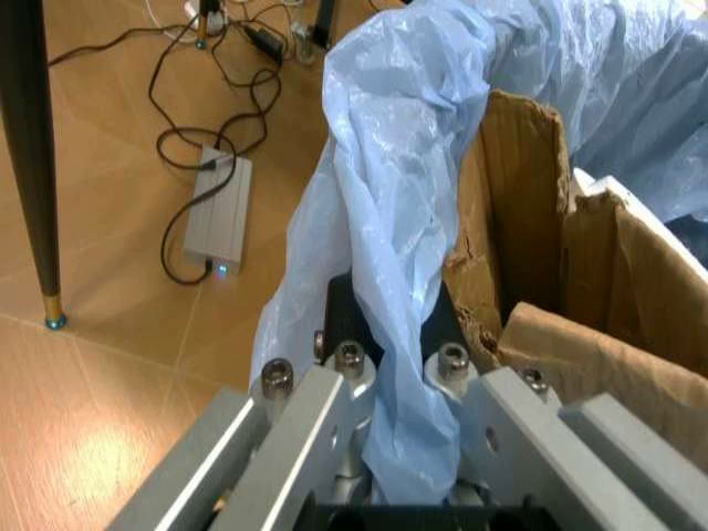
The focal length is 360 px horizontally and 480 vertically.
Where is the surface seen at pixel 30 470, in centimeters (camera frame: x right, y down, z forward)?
(-56.3, 26.6, 62.6)

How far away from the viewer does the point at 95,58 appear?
977 millimetres

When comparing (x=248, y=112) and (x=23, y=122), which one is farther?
(x=248, y=112)

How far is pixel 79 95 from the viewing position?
91.9 centimetres

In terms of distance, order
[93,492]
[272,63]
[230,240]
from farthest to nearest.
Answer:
[272,63]
[230,240]
[93,492]

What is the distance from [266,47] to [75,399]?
977 millimetres

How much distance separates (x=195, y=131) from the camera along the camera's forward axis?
1.015 meters

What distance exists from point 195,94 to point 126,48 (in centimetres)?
21.0

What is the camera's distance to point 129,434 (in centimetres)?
70.0

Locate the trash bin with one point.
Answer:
(386, 209)

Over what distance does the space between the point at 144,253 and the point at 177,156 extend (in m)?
0.238

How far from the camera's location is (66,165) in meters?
0.843

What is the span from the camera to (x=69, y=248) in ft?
2.553

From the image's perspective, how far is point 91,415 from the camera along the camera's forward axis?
687 millimetres

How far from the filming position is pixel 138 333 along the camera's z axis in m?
0.771

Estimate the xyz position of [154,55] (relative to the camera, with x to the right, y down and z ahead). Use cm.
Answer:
(-58.7, -47.4, 105.9)

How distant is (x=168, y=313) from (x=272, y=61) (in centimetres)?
76.9

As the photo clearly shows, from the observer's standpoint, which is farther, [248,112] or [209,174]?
[248,112]
